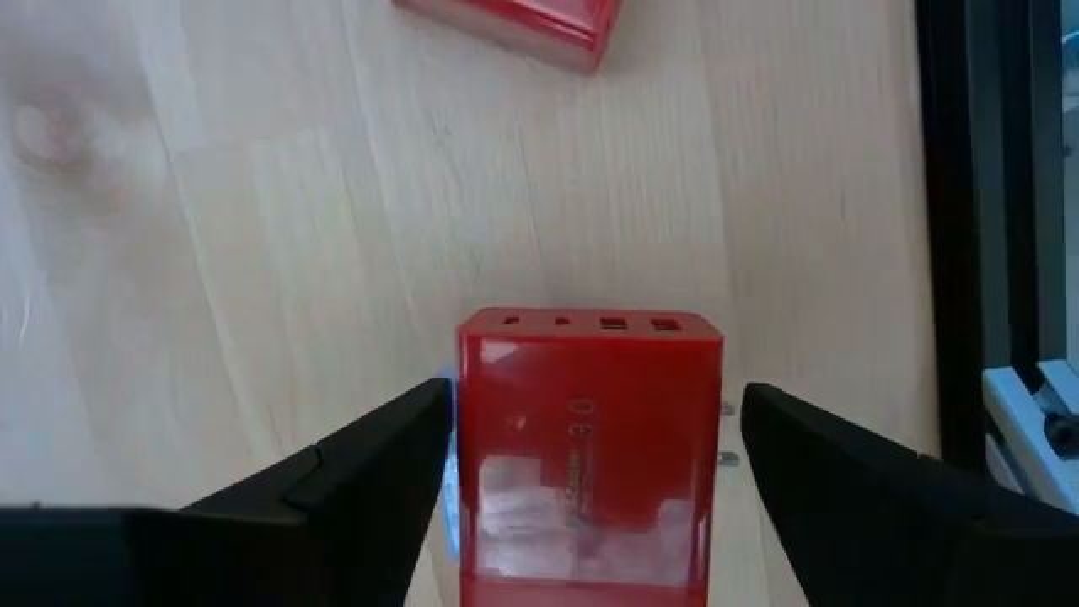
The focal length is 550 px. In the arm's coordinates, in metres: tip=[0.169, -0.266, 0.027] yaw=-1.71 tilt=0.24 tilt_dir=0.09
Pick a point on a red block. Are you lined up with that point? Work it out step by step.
Red block: pixel (589, 447)
Where the gripper would land: (595, 404)
Error right in the picture ≈ -0.002 m
Error up in the picture ≈ -0.002 m
Picture right, in the arm's axes = (cos(yaw), sin(yaw)) = (cos(-1.71), sin(-1.71)) = (-0.139, -0.990)
Picture up, in the arm's axes = (-sin(yaw), cos(yaw)) = (0.990, -0.139)
Move = error right * picture right + error up * picture up = -0.002 * (-0.139, -0.990) + (-0.002) * (0.990, -0.139) = (-0.002, 0.002) m
New position = tip + move = (0.169, -0.266) + (-0.002, 0.002) = (0.167, -0.264) m
Distance to move = sqrt((-0.002)^2 + 0.002^2) = 0.003 m
Lined up (within 0.02 m)? 0.003 < 0.02, so yes
